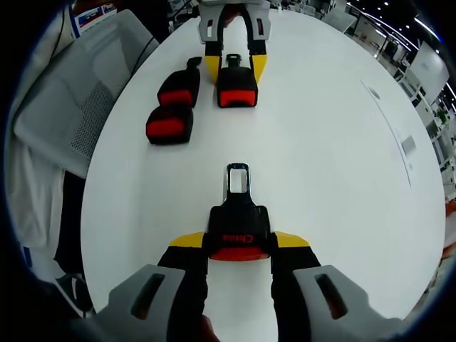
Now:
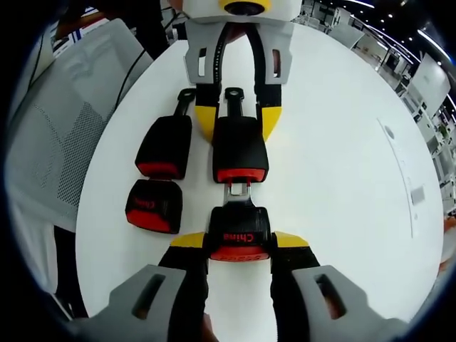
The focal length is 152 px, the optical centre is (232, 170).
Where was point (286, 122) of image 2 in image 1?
[276, 75]
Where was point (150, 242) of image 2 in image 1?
[162, 156]
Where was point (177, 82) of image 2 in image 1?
[183, 55]
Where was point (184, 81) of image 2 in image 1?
[191, 53]
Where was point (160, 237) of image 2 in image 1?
[172, 150]
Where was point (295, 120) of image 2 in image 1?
[283, 74]
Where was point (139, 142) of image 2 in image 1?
[155, 93]
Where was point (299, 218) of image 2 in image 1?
[291, 133]
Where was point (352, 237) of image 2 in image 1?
[346, 159]
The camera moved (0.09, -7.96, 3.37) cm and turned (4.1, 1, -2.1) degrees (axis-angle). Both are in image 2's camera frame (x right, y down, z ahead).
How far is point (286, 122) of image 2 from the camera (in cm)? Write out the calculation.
Match in image 1: (276, 75)
Lens distortion: too large to triangulate
Depth by eye ~ 19.9 cm
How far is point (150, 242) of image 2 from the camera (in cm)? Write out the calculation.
Match in image 1: (162, 156)
Lens distortion: too large to triangulate
Depth by eye ~ 12.2 cm
